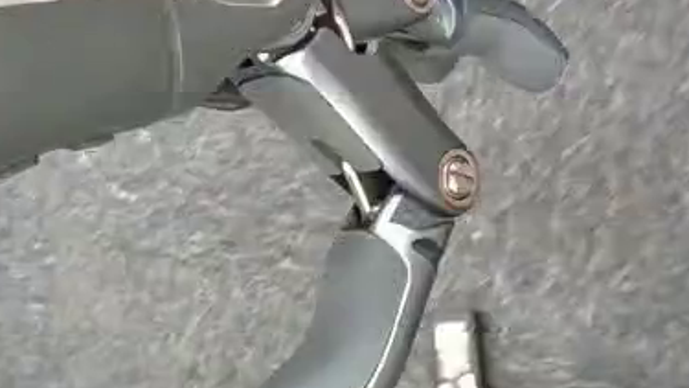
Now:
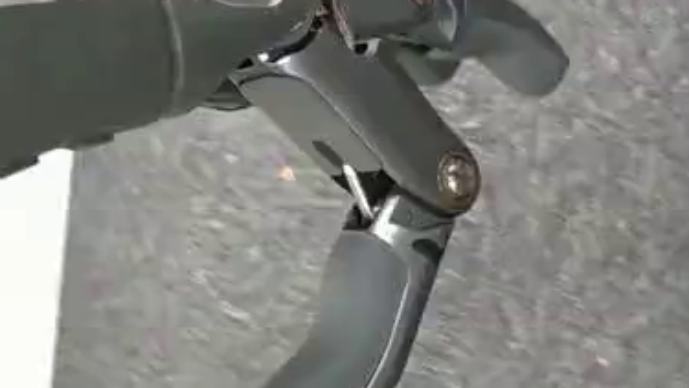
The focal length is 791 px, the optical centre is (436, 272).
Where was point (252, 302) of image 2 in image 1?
[142, 184]
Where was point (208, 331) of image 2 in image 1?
[93, 212]
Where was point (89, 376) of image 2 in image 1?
out of view
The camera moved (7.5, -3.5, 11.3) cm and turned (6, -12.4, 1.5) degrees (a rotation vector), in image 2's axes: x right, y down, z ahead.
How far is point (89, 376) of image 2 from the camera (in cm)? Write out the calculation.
Same point in image 1: out of view, so can't triangulate
Estimated depth ≈ 124.6 cm
